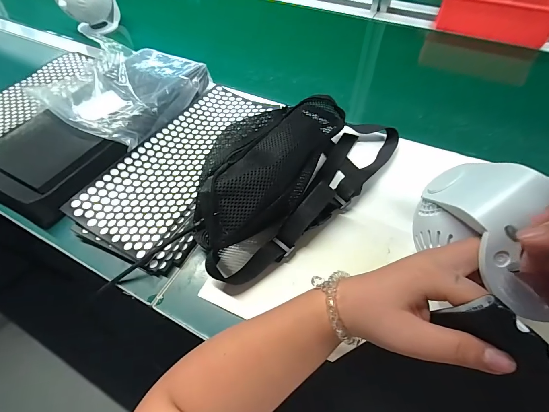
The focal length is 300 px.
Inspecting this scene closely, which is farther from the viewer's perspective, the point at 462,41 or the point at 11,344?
the point at 11,344

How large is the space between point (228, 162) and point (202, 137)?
5.85 inches

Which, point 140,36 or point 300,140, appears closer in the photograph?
point 300,140

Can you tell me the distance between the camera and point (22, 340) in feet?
3.431

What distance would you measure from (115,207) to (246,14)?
844 mm

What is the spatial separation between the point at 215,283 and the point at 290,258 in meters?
0.093

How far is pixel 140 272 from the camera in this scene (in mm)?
351

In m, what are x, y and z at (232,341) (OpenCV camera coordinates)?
(-0.035, 0.114, 0.247)

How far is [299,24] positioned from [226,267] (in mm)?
842

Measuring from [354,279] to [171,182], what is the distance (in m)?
0.298

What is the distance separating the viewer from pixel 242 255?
0.362 m

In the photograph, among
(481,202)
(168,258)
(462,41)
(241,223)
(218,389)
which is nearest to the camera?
(481,202)

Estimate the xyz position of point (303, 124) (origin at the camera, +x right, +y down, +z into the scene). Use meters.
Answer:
(0.041, -0.112, 0.410)

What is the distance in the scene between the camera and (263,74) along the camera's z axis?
1.013 metres

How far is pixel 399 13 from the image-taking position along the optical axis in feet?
2.527

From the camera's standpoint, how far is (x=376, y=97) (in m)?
0.911

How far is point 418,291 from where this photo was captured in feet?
0.624

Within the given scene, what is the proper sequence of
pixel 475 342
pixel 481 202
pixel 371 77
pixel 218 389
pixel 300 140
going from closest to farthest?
1. pixel 475 342
2. pixel 481 202
3. pixel 218 389
4. pixel 300 140
5. pixel 371 77

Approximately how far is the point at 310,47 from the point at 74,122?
2.370 ft

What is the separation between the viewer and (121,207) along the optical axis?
39.8cm

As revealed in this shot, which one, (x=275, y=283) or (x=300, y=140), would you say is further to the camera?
(x=300, y=140)

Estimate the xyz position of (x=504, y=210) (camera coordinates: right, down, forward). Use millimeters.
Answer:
(149, 3, 189)

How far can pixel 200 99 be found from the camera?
20.35 inches
